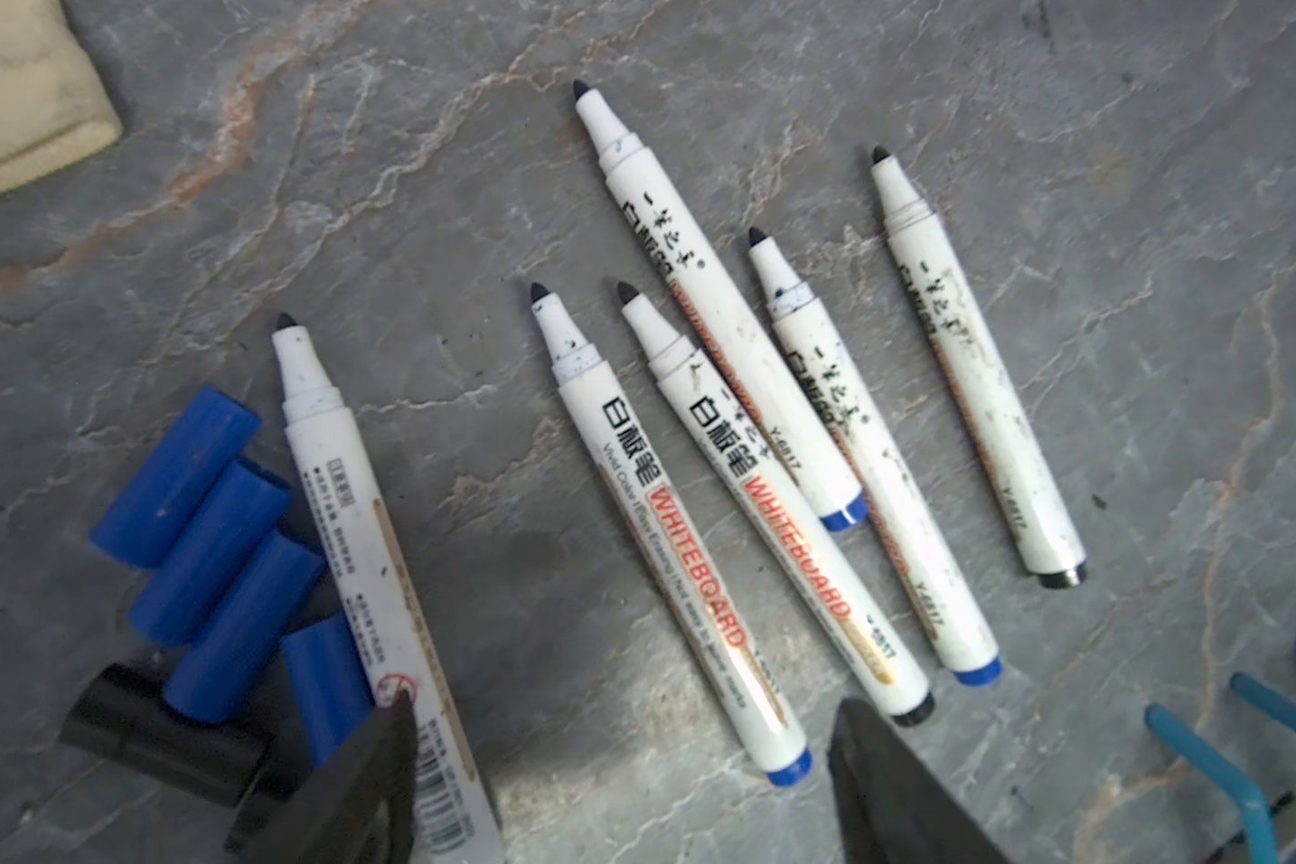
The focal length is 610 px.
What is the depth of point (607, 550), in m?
0.151
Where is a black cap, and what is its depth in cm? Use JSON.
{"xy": [152, 729], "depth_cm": 11.9}
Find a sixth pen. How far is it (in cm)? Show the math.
Pixel: (378, 603)
Edge pixels: (350, 627), (418, 604)
Apparent size = sqrt((418 - 350)^2 + (627 - 604)^2) = 72 px
Physical size: about 1.4 cm
Distance from the camera = focal length * physical size / apparent size = 610 * 1.4 / 72 = 11.9 cm
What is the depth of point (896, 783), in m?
0.080
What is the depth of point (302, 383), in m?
0.132
